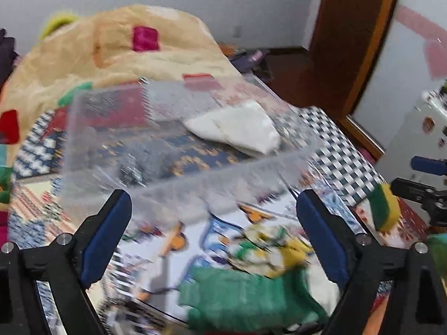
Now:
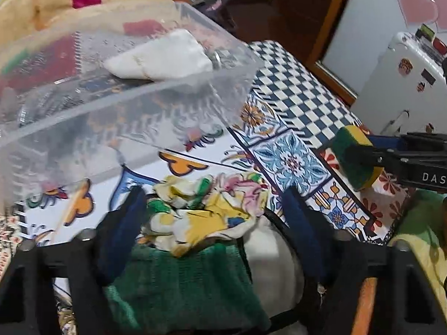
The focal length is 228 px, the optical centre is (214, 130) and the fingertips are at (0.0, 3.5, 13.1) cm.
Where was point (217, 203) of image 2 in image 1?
[296, 243]
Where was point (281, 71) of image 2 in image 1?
[325, 138]
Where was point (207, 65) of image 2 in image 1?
[275, 137]
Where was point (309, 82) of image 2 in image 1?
[347, 148]
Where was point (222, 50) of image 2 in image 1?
[289, 128]
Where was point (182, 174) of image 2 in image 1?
[257, 222]
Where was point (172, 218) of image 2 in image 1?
[265, 252]
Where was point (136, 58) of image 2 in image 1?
[216, 123]
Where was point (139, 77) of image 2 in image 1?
[220, 141]
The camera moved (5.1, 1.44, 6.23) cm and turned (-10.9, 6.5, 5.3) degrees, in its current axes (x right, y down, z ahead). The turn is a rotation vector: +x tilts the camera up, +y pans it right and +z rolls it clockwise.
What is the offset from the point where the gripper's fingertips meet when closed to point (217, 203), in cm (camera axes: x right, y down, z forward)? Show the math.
Match in image 1: (296, 243)
Lens distortion: too large to triangulate
Estimated depth ≈ 10.9 cm
Right of the camera = (x − centre x) × depth ÷ focal length = (217 − 214) × 10.9 ÷ 228 = 0.1 cm
Down from the camera = (y − centre y) × depth ÷ focal length = (203 − 130) × 10.9 ÷ 228 = 3.5 cm
Offset = (right, down, depth) − fingertips = (0.1, 3.5, 10.9) − (0.0, 3.5, 13.1) = (0.1, 0.0, -2.2) cm
Is that point where the fingertips would close? yes
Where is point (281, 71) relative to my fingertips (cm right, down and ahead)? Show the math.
Match in image 1: (325, 138)
Lens distortion: too large to triangulate
Estimated depth ≈ 30.9 cm
Right of the camera ≈ 9.5 cm
Down from the camera ≈ -8.5 cm
Offset = (right, down, depth) − fingertips = (9.5, -8.5, 30.9) − (0.0, 3.5, 13.1) = (9.5, -12.0, 17.8) cm
Is that point where the fingertips would close? no
